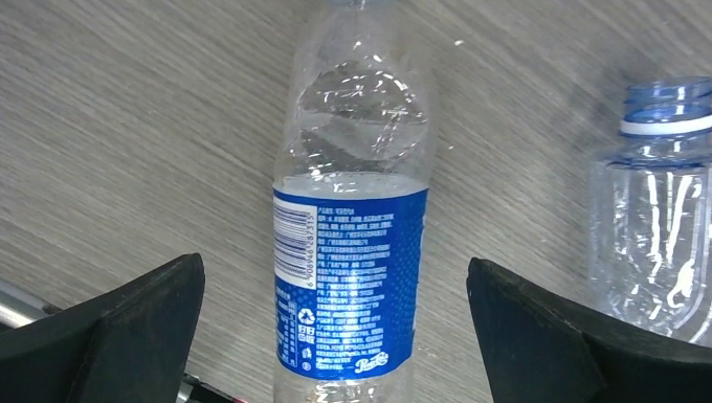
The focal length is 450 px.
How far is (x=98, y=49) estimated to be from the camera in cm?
19.3

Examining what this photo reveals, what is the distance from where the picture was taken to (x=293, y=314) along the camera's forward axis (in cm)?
17.7

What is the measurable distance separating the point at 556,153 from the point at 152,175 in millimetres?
189

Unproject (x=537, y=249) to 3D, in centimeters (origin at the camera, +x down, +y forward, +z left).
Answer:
(2.4, 22.7, -9.0)

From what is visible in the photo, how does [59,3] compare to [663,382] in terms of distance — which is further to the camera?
[59,3]

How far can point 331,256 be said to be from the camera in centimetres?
16.6

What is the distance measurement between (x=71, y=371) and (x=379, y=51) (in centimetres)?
14.4

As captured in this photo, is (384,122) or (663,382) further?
(384,122)

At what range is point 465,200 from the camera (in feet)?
0.716

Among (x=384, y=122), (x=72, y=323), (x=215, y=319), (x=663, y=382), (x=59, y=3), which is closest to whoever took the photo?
(x=663, y=382)

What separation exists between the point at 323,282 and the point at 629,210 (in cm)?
12.2

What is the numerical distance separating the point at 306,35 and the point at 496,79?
3.36 inches

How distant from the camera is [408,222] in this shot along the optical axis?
0.576 feet

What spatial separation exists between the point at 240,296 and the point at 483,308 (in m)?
0.136

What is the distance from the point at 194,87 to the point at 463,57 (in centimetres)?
11.9

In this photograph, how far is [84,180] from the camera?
209mm

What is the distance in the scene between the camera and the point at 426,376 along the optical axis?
247 millimetres

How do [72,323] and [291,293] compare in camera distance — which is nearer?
[72,323]

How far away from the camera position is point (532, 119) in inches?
8.21

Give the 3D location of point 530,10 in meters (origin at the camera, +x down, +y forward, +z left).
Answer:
(-0.081, 0.195, -0.074)

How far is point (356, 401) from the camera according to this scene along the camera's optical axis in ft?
0.599

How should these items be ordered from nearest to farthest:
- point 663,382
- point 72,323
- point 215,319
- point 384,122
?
point 663,382 < point 72,323 < point 384,122 < point 215,319

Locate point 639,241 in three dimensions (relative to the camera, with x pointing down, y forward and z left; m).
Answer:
(0.016, 0.179, -0.111)
